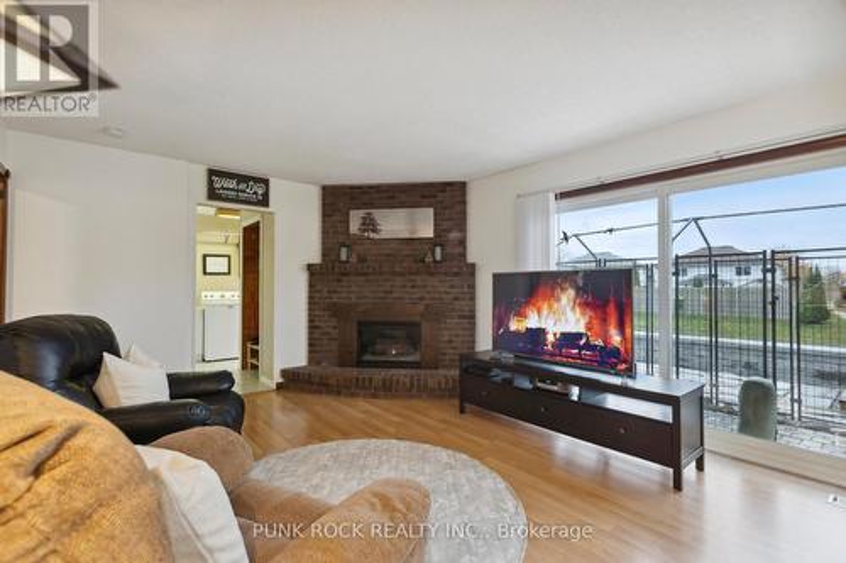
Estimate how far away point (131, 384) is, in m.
1.98
